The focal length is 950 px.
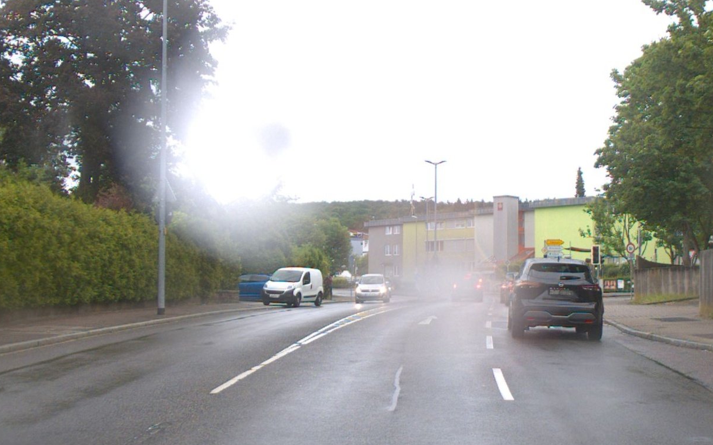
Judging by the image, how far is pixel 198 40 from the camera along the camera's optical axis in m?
35.7

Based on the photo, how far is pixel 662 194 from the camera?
46.5 meters

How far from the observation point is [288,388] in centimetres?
1096

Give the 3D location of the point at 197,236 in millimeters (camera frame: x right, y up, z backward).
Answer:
(-6497, -563, -39468)

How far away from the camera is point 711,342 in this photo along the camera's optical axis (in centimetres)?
1658

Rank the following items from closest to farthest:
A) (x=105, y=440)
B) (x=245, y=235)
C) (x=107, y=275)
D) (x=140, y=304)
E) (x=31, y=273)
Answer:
(x=105, y=440) < (x=31, y=273) < (x=107, y=275) < (x=140, y=304) < (x=245, y=235)

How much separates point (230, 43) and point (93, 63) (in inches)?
260

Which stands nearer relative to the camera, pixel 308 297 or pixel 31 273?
pixel 31 273

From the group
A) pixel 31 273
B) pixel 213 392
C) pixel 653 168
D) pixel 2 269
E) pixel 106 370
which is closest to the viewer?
pixel 213 392

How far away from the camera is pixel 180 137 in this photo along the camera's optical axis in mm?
34263

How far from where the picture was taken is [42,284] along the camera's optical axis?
2435 cm

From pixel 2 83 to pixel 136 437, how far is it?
30.5 m

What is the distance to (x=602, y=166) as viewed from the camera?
4922cm

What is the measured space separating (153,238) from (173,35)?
6681mm

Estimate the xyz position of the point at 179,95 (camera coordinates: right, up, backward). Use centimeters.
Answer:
(-648, 443, -3542)

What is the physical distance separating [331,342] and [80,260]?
38.3 feet

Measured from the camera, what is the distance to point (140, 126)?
34.5m

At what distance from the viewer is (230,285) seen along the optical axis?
4385 cm

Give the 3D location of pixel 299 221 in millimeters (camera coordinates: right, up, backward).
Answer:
(-4483, 96, -74935)

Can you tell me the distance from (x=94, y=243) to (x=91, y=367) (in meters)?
14.1

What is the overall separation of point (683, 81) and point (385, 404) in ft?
52.8

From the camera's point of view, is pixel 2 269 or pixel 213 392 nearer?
pixel 213 392
